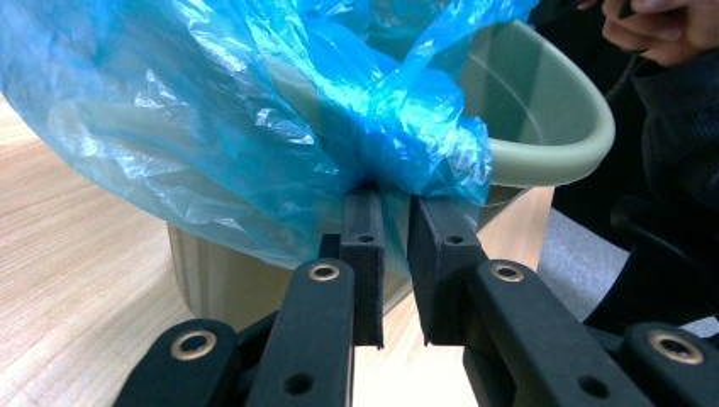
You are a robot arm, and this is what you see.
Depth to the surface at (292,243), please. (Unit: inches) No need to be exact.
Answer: 5 inches
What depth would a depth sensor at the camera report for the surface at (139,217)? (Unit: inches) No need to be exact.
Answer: 10 inches
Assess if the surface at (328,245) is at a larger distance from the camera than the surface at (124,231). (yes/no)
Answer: No
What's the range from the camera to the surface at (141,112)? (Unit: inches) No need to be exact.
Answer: 4 inches
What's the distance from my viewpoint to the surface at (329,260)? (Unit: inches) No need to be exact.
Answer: 3 inches
